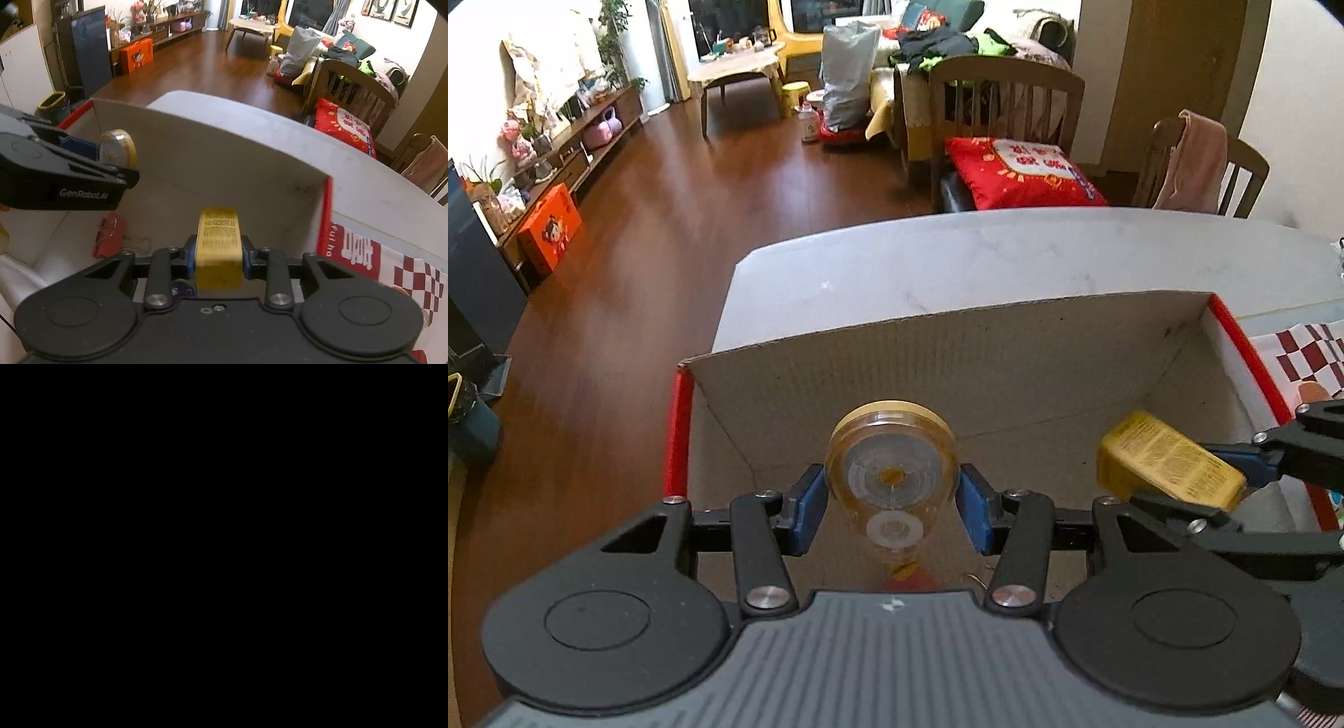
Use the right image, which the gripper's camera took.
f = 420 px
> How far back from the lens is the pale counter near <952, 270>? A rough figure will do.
Estimated at 14in.
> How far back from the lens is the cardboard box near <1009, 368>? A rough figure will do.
Estimated at 8in.
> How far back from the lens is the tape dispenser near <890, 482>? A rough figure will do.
Estimated at 6in.
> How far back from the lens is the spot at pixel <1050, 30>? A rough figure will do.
Estimated at 51in.
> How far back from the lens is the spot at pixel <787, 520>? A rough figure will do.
Estimated at 4in.
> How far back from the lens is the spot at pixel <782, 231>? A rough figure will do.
Estimated at 66in.
